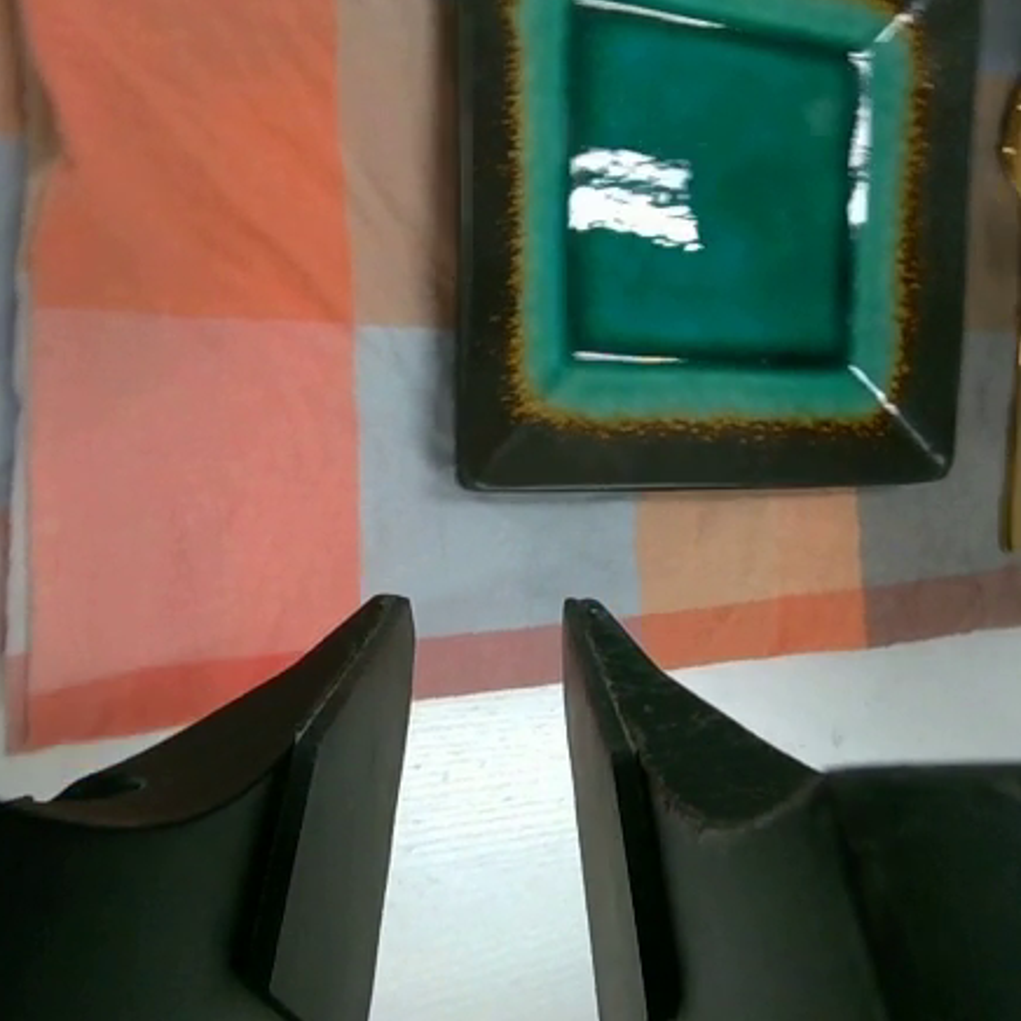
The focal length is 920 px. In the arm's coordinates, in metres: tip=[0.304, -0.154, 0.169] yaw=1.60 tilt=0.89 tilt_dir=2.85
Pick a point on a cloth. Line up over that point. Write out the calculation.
Cloth: pixel (216, 162)
Going straight down, the gripper lands at: (322, 540)
Error right in the image ≈ -0.030 m
Error up in the image ≈ 0.112 m
Image right, in the arm's axes = (cos(yaw), sin(yaw)) = (cos(1.60), sin(1.60)) = (-0.029, 1.000)
Image up, in the arm's axes = (-sin(yaw), cos(yaw)) = (-1.000, -0.029)
Move = error right * image right + error up * image up = -0.030 * (-0.029, 1.000) + 0.112 * (-1.000, -0.029) = (-0.111, -0.033) m
New position = tip + move = (0.304, -0.154) + (-0.111, -0.033) = (0.193, -0.187) m
Distance to move = sqrt((-0.111)^2 + (-0.033)^2) = 0.116 m
Lined up already (within 0.02 m)? 0.116 >= 0.02, so no
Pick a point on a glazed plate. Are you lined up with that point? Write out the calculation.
Glazed plate: pixel (715, 148)
Going straight down, the gripper lands at: (322, 540)
Error right in the image ≈ 0.140 m
Error up in the image ≈ 0.136 m
Image right, in the arm's axes = (cos(yaw), sin(yaw)) = (cos(1.60), sin(1.60)) = (-0.029, 1.000)
Image up, in the arm's axes = (-sin(yaw), cos(yaw)) = (-1.000, -0.029)
Move = error right * image right + error up * image up = 0.140 * (-0.029, 1.000) + 0.136 * (-1.000, -0.029) = (-0.140, 0.136) m
New position = tip + move = (0.304, -0.154) + (-0.140, 0.136) = (0.164, -0.018) m
Distance to move = sqrt((-0.140)^2 + 0.136^2) = 0.195 m
Lined up (within 0.02 m)? 0.195 >= 0.02, so no
